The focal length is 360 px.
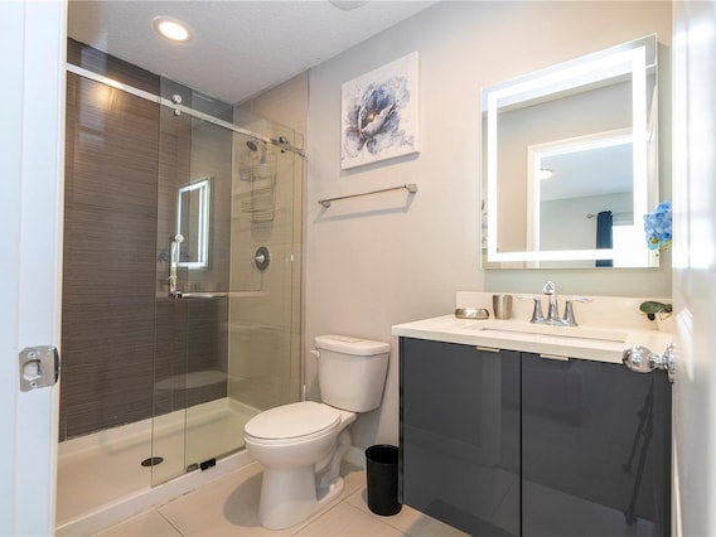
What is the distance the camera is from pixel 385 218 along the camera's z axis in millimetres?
1957

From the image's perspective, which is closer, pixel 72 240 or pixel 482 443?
pixel 482 443

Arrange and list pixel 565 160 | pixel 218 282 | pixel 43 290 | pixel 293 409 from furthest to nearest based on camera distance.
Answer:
pixel 218 282 → pixel 293 409 → pixel 565 160 → pixel 43 290

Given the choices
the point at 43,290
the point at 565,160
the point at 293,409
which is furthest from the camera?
the point at 293,409

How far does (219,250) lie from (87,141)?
3.24ft

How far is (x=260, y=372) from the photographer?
224 cm

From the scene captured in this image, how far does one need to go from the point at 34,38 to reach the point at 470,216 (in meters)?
1.52

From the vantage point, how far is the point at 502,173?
161cm

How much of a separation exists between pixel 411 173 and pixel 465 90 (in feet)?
1.46

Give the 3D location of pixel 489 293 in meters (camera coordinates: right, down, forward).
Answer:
(0.58, 0.11, 1.60)

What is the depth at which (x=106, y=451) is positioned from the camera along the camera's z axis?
2058mm

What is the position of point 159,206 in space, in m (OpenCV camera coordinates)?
(-1.22, -0.38, 2.18)

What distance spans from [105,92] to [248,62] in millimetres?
862

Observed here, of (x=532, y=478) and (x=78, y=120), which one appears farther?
(x=78, y=120)

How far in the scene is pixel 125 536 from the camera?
4.73 ft

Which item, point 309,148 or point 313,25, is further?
point 309,148

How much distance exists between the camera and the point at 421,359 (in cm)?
130

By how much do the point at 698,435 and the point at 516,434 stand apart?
0.94 meters

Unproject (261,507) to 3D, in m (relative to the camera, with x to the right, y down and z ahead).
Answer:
(-0.42, 1.03, 1.55)

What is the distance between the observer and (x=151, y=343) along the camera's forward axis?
231 centimetres

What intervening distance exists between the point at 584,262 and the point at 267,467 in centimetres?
152

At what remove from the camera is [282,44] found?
2.06 meters

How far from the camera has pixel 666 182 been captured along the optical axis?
126 centimetres
